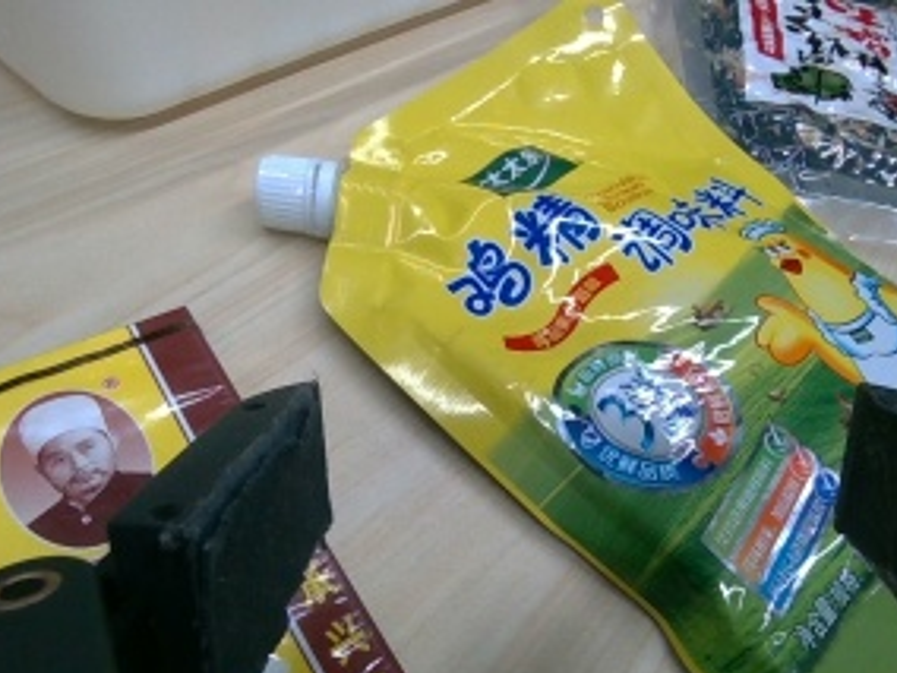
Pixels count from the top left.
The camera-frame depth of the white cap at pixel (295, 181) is 7.0 inches.
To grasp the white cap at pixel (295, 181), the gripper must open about 0.8 inches.
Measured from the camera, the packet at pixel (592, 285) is 6.9 inches away.
